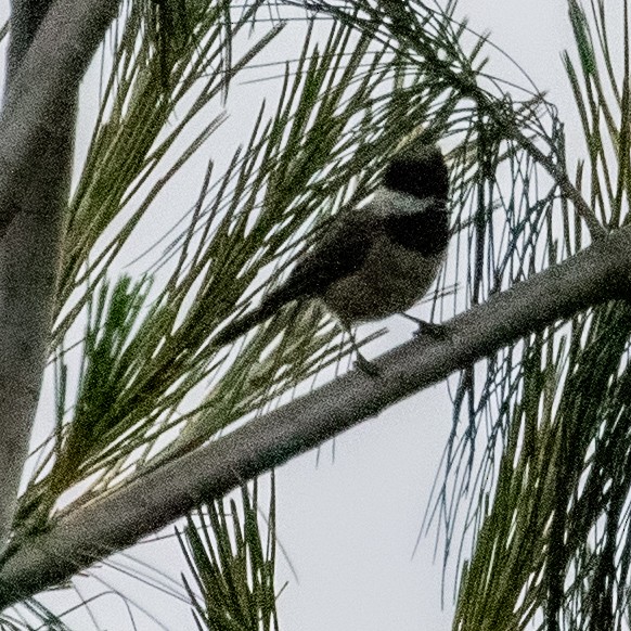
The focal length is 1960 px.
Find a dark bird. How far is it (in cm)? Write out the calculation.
Location: (372, 250)
Endpoints: (216, 346), (448, 183)
Apparent span = sqrt((448 - 216)^2 + (346 - 183)^2) = 284 px
Physical span ≈ 11.3 cm
Distance = focal length * physical span / apparent span = 1960 * 11.3 / 284 = 78.0 cm
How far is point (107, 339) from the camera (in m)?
0.588
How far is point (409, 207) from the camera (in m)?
0.773
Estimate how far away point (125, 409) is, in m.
0.607
